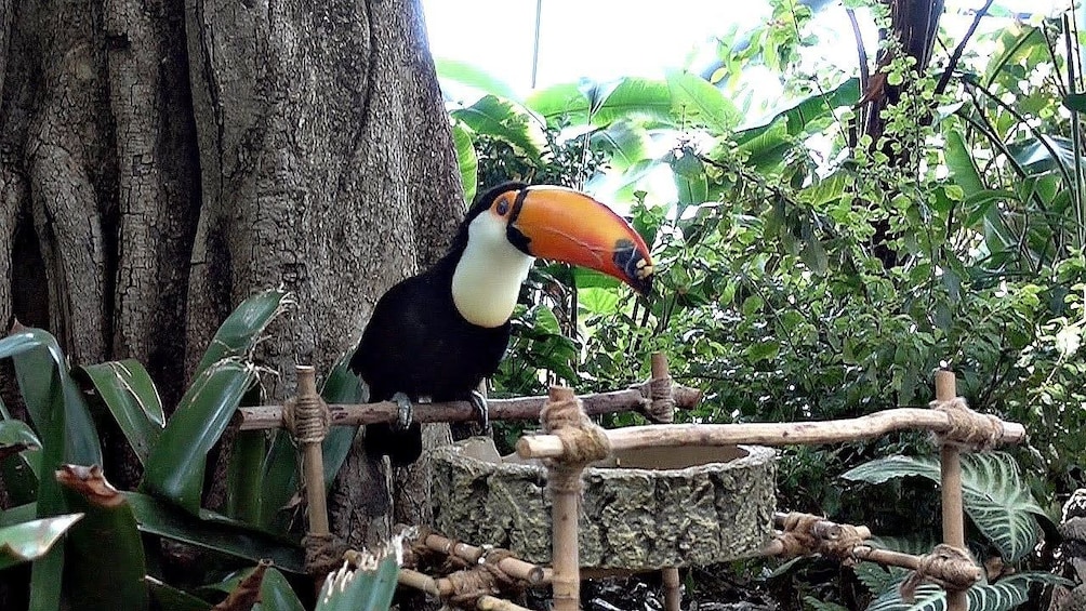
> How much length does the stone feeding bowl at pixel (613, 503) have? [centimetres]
34.9
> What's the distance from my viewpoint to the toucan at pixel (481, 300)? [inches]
77.9
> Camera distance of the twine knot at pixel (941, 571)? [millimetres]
1768
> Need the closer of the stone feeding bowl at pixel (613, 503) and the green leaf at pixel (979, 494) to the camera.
stone feeding bowl
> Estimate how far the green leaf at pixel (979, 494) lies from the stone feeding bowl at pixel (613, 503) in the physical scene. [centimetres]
89.8
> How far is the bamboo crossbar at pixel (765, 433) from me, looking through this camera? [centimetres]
163.4
